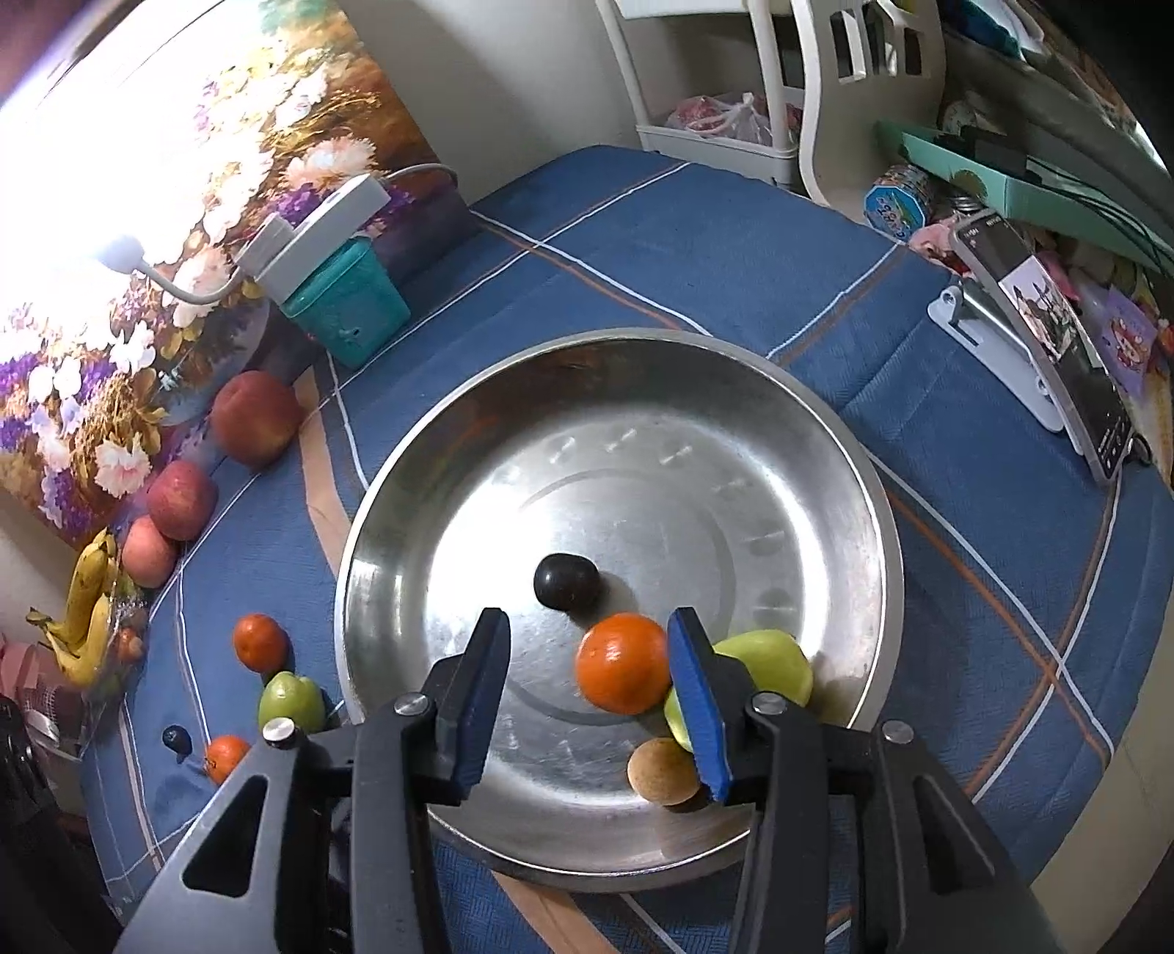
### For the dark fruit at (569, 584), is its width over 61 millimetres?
No

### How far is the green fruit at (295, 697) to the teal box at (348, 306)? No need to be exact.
The distance is about 268 millimetres.

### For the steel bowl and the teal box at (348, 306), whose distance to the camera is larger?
It would be the teal box.

